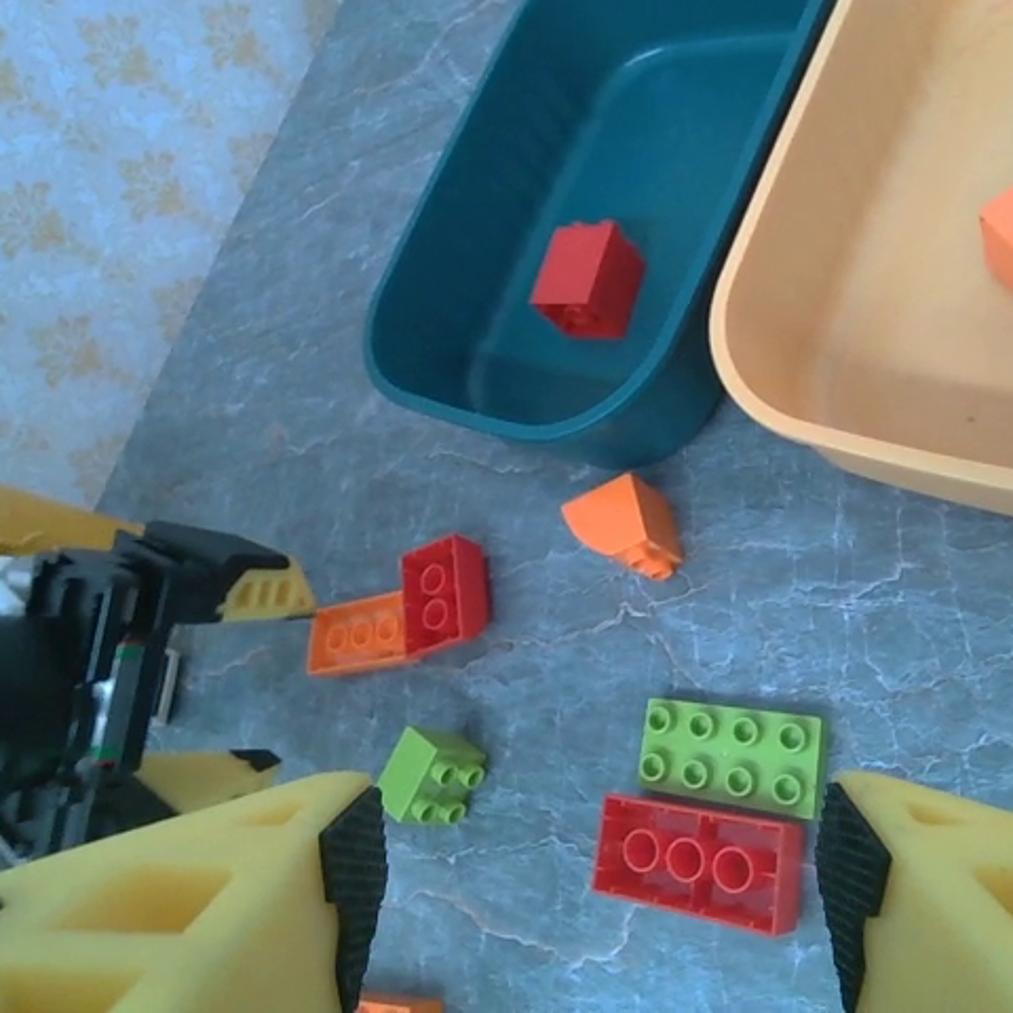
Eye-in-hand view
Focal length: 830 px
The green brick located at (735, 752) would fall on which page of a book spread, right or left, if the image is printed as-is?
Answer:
Right
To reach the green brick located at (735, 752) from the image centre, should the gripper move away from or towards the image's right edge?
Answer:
Towards
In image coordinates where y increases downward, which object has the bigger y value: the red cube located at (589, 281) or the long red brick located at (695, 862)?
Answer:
The long red brick
